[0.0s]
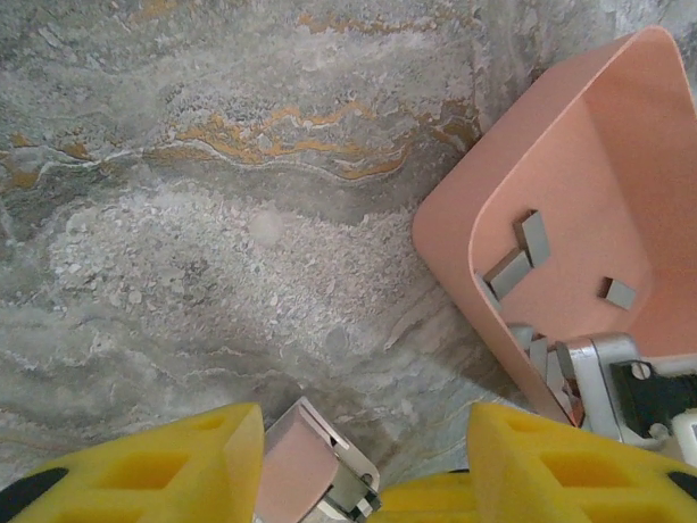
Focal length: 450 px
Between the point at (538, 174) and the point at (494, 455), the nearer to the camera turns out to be the point at (494, 455).
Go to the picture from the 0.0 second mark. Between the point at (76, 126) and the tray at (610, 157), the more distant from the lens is the tray at (610, 157).
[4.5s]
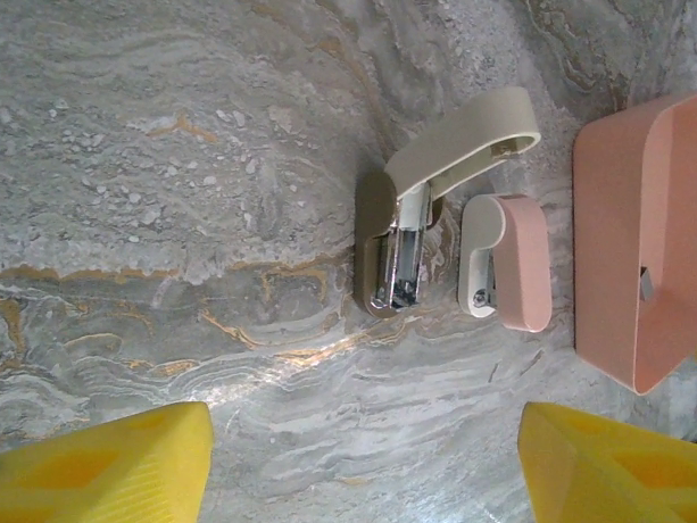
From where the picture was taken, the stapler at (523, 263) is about 19.9 centimeters away.
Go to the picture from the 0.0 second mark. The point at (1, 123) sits 11.9 centimeters from the camera.
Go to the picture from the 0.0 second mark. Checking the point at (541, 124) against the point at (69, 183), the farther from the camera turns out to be the point at (541, 124).
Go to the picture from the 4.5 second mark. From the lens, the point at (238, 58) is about 15.1 centimeters away.
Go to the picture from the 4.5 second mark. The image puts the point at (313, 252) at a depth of 18.3 centimeters.
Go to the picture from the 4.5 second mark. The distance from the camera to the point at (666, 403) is 42.6 centimeters.
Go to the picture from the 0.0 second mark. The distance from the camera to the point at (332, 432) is 17.8 centimeters.
